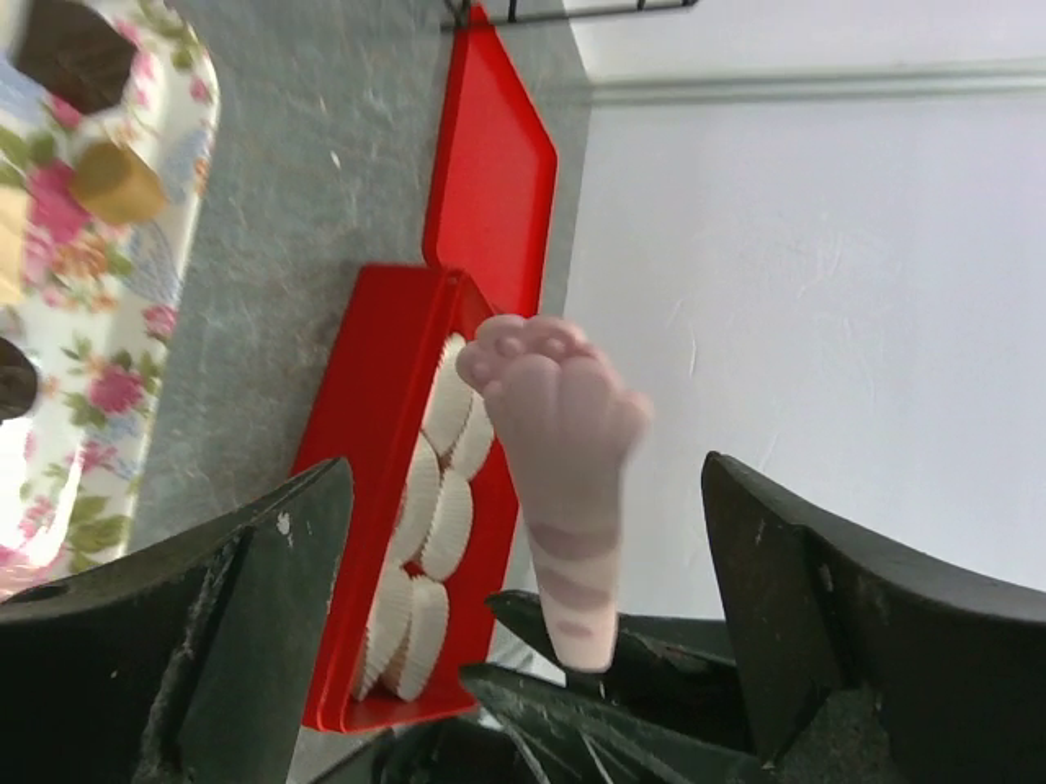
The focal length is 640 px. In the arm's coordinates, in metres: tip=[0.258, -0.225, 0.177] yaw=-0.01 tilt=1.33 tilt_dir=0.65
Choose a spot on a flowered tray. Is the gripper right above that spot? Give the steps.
Flowered tray: pixel (95, 314)
Where the gripper would land: (26, 418)
Error right in the image ≈ 0.031 m
Error up in the image ≈ 0.029 m
Image right, in the arm's axes = (cos(yaw), sin(yaw)) = (cos(-0.01), sin(-0.01)) = (1.000, -0.010)
Image up, in the arm's axes = (-sin(yaw), cos(yaw)) = (0.010, 1.000)
Move = error right * image right + error up * image up = 0.031 * (1.000, -0.010) + 0.029 * (0.010, 1.000) = (0.031, 0.029) m
Goal = tip + move = (0.258, -0.225) + (0.031, 0.029) = (0.289, -0.196) m
Distance to move = sqrt(0.031^2 + 0.029^2) = 0.042 m
Lined up (within 0.02 m)? 0.042 >= 0.02, so no
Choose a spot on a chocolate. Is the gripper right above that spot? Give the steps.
Chocolate: pixel (74, 53)
Where the gripper would land: (26, 418)
Error right in the image ≈ 0.027 m
Error up in the image ≈ 0.109 m
Image right, in the arm's axes = (cos(yaw), sin(yaw)) = (cos(-0.01), sin(-0.01)) = (1.000, -0.010)
Image up, in the arm's axes = (-sin(yaw), cos(yaw)) = (0.010, 1.000)
Move = error right * image right + error up * image up = 0.027 * (1.000, -0.010) + 0.109 * (0.010, 1.000) = (0.028, 0.109) m
Goal = tip + move = (0.258, -0.225) + (0.028, 0.109) = (0.286, -0.116) m
Distance to move = sqrt(0.028^2 + 0.109^2) = 0.113 m
Lined up (within 0.02 m)? 0.113 >= 0.02, so no
